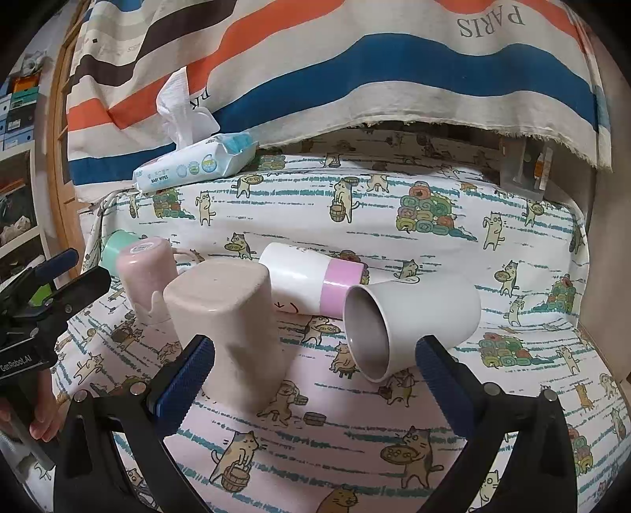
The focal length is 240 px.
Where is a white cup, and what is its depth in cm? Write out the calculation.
Pixel: (308, 282)
Edge pixels: (301, 314), (315, 251)
Apparent size = √((315 - 301)² + (314 - 251)²) = 65 px
True size ≈ 6.7 cm
Depth = focal length × true size / apparent size = 240 × 6.7 / 65 = 24.7 cm
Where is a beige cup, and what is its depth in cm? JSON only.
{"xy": [228, 328], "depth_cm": 12.7}
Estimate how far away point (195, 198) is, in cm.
31.8
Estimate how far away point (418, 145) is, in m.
0.361
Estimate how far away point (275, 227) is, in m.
0.301
